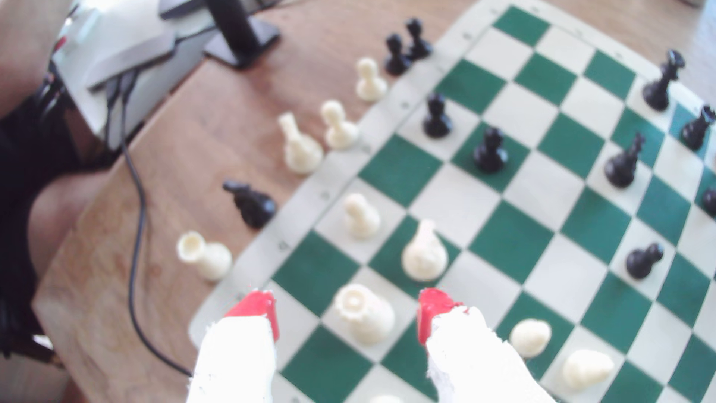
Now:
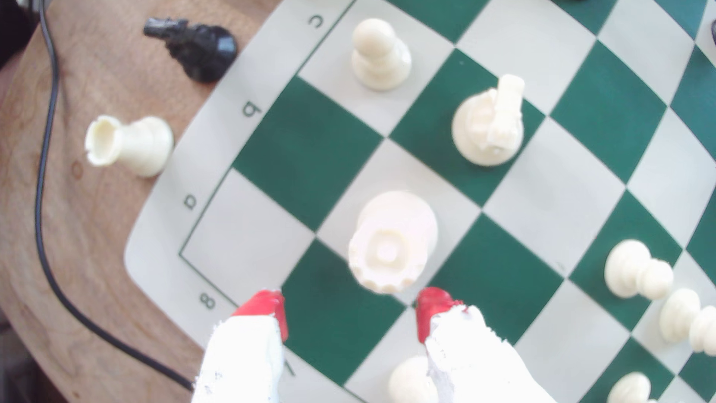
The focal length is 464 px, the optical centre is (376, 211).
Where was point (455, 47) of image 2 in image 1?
[406, 212]
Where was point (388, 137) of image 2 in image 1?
[366, 265]
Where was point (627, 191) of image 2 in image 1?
[522, 291]
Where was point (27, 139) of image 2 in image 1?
[110, 241]
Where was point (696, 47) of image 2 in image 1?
[586, 186]
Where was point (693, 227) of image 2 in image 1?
[584, 310]
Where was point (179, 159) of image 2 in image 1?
[236, 271]
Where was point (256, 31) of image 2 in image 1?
[288, 199]
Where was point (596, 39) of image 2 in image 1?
[501, 198]
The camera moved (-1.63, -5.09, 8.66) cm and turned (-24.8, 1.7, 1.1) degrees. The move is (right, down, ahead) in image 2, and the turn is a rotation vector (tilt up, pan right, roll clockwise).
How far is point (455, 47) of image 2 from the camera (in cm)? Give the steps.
Same point in image 1: (406, 212)
Lens distortion: too large to triangulate
Depth by eye ≈ 13.6 cm
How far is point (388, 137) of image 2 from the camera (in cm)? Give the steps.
Same point in image 1: (366, 265)
Lens distortion: small
With the camera's turn undone = (366, 265) rotated by (24.8, -1.7, -1.1) degrees = (350, 59)
Shift in y = 59 - 137 = -78 px
Pixels from centre = 59 - 211 = -152 px
Depth = (focal length · move down - pixels from centre · move ahead) / shift = (464 · (-5.09) - (-152) · 8.66) / (-78) = (-2361.76 - (-1316.32)) / (-78) = -1045.44 / (-78) = 13.4 cm
